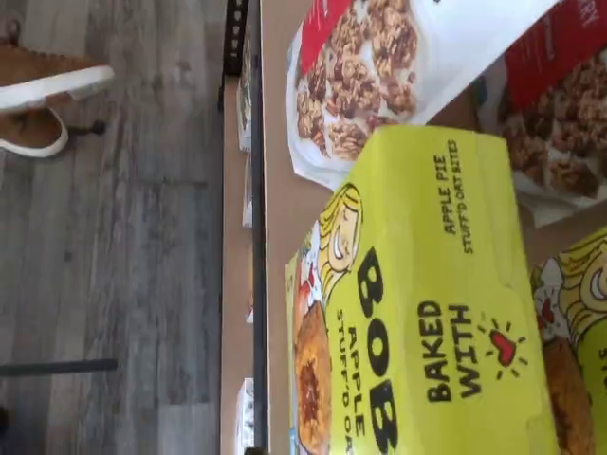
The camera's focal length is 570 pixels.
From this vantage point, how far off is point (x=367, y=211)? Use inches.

~7.6 inches.

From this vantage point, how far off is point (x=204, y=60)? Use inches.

~49.7 inches.

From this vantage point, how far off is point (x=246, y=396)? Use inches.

~29.9 inches.

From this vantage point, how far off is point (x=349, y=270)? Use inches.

~8.4 inches.

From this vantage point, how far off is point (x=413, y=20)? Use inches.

~9.3 inches.

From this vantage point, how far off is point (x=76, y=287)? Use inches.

~40.1 inches.

